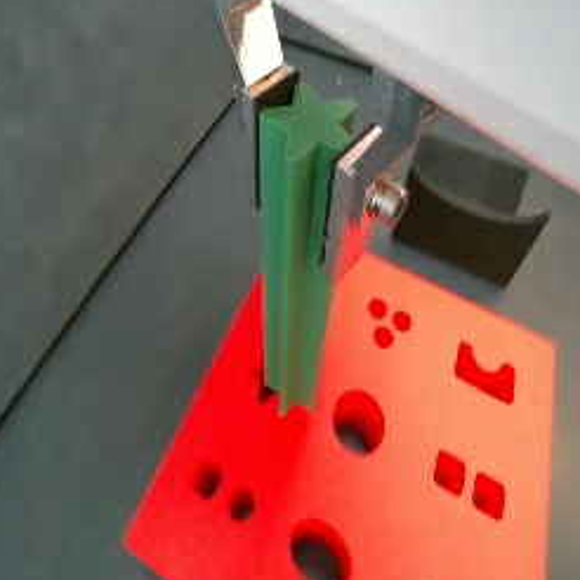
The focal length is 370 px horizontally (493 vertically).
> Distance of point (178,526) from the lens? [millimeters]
roughly 220 mm
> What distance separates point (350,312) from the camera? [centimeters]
roughly 29.4 cm
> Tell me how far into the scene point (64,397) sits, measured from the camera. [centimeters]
roughly 30.7 cm
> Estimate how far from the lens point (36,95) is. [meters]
roughly 0.330 m
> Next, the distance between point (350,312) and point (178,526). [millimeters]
roughly 167 mm
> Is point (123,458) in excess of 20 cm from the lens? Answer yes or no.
yes
